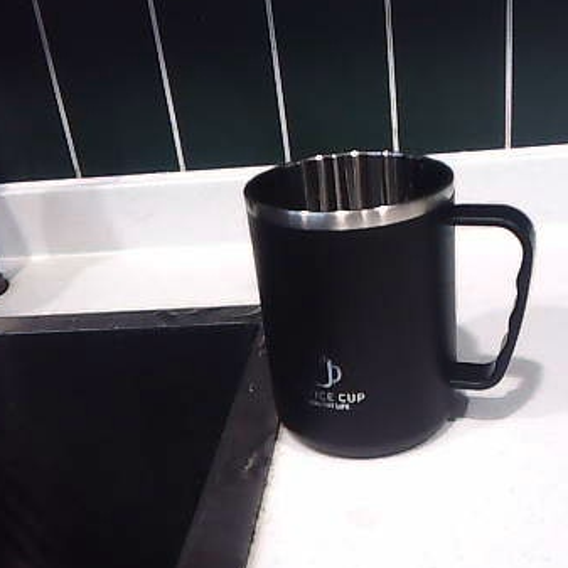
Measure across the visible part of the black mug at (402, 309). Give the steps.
Physical span ≈ 13.0 cm
Opposite edges: (381, 151), (421, 444)
Span in the image = √((421 - 381)² + (444 - 151)²) = 296 px
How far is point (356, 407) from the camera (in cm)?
30.7
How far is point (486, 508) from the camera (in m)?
0.290
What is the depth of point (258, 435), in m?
0.339
